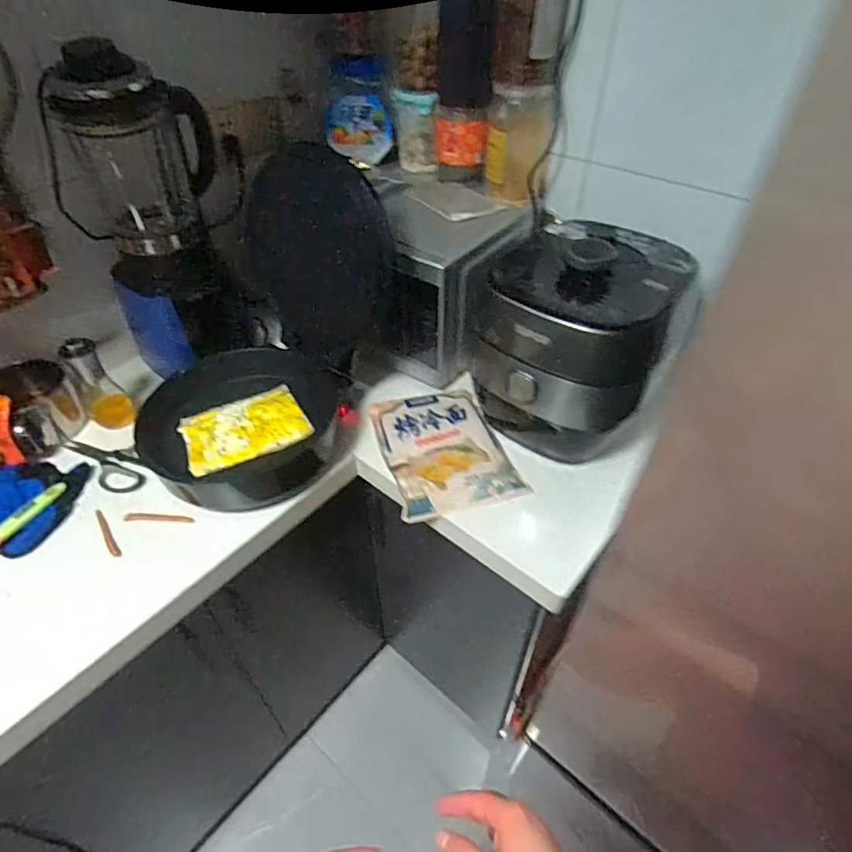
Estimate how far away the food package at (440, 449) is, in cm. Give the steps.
Endpoints: (402, 519), (527, 484)
Actual span ≈ 21.3 cm
Span in pixels = √((527 − 402)² + (519 − 484)²) = 130 px
Focal length ≈ 520 px
Distance from the camera = focal length × actual span ÷ span in pixels = 520 × 21.3 ÷ 130 = 85.2 cm
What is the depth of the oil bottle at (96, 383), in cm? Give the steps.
Endpoints: (65, 340), (124, 428)
Actual span ≈ 17.3 cm
Span in pixels = √((124 − 65)² + (428 − 340)²) = 106 px
Distance from the camera = focal length × actual span ÷ span in pixels = 520 × 17.3 ÷ 106 = 84.9 cm
